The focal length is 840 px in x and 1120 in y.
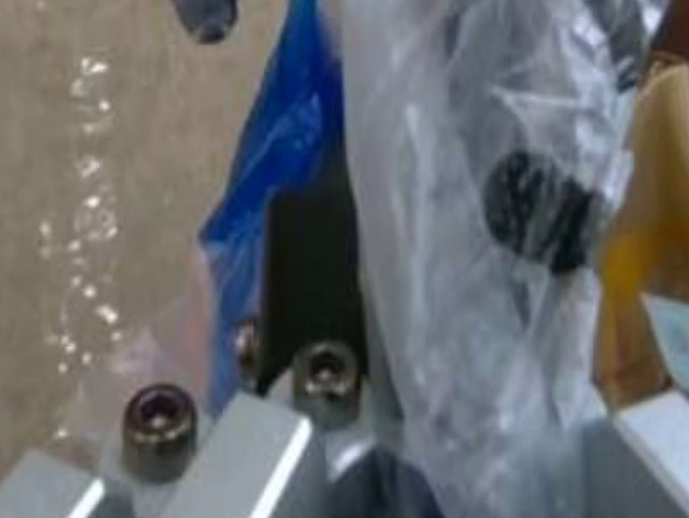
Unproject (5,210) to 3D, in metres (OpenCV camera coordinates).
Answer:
(-0.197, -0.021, 0.475)

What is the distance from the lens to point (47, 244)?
47.9 cm

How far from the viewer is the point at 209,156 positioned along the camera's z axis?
0.54m

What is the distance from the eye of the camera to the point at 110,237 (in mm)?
496

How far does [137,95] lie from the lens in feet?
1.75

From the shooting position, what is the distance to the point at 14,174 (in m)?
0.48

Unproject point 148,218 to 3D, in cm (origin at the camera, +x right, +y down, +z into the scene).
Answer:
(-12.1, -1.9, 51.0)

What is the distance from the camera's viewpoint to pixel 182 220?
51.9 cm

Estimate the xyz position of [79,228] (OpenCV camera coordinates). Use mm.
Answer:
(-158, -14, 489)

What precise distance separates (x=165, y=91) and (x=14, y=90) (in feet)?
0.31

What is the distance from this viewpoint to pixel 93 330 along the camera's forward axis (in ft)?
1.56

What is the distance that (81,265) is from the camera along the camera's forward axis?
484mm

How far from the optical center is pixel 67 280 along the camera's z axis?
0.48 meters
